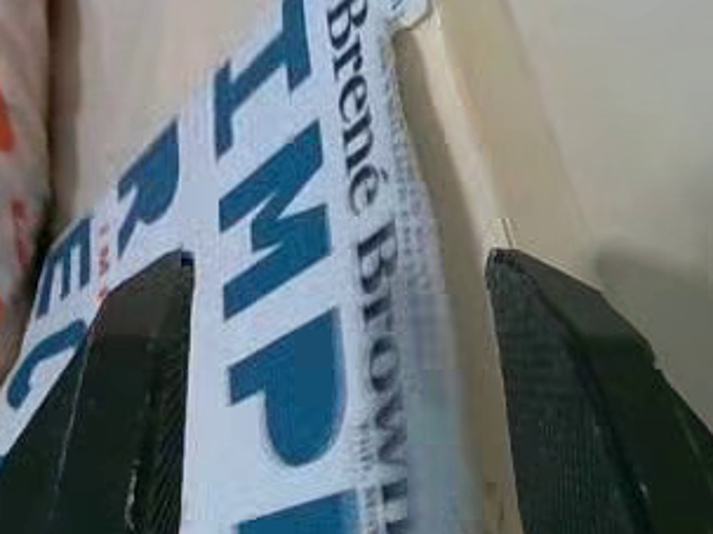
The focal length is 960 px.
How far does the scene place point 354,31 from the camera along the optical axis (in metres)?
0.15

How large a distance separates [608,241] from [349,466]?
0.154 feet

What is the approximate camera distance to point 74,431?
79 mm

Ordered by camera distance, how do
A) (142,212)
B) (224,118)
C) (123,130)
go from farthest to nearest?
(123,130), (142,212), (224,118)

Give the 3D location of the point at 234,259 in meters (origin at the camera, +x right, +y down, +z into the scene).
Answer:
(-0.023, -0.001, 0.176)

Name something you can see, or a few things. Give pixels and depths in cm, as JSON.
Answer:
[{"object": "cover", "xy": [304, 391], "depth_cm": 14.8}]

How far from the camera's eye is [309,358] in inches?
5.87

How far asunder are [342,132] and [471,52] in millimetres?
24

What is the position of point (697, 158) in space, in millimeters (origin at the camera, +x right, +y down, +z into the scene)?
(42, -14, 123)

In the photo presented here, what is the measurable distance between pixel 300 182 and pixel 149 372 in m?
0.08

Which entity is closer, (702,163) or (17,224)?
(702,163)

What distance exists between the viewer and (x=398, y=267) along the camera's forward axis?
0.447 ft

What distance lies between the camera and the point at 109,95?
312 mm

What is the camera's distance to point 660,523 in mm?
77

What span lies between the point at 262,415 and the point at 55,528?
8.3 cm

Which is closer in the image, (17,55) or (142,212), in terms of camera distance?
(142,212)

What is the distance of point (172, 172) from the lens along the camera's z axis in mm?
212

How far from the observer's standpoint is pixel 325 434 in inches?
5.55
